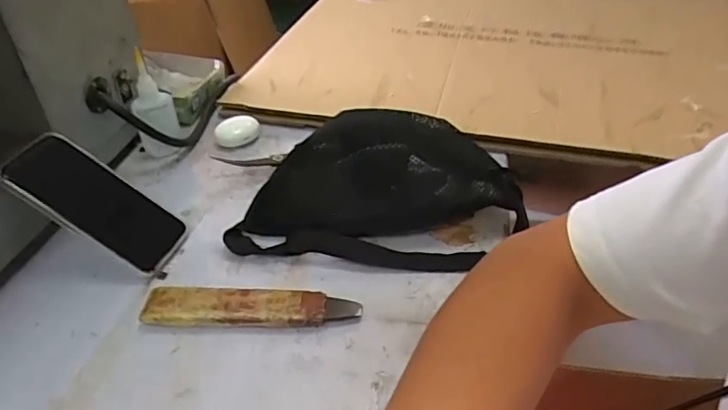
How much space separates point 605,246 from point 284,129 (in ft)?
1.574

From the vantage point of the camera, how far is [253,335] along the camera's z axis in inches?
17.91

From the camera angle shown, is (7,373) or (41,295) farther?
(41,295)

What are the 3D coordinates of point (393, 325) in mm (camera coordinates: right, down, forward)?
(26, 104, 460)

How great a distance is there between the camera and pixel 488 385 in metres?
0.281

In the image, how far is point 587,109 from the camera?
0.681 m

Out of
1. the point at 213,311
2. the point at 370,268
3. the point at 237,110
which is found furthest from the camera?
the point at 237,110

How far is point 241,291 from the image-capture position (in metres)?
0.472

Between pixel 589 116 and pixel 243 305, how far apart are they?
483 mm

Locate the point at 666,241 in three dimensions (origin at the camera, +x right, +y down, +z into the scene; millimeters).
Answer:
(171, 21, 301)

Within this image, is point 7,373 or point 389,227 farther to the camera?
point 389,227

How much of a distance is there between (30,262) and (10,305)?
54mm

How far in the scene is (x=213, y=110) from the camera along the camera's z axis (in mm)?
716

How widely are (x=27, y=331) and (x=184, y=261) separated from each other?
0.142 metres

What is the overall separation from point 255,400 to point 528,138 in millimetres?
426

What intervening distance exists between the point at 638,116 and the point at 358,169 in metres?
0.385

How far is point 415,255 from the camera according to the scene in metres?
0.520

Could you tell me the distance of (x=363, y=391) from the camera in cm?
41.4

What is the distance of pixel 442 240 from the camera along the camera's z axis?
54.1 centimetres

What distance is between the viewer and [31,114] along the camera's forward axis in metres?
0.527

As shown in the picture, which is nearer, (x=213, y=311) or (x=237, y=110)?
(x=213, y=311)

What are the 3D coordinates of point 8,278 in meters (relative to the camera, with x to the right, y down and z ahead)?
(-0.335, 0.069, 0.502)

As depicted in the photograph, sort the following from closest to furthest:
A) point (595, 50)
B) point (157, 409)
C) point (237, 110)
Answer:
point (157, 409) < point (237, 110) < point (595, 50)
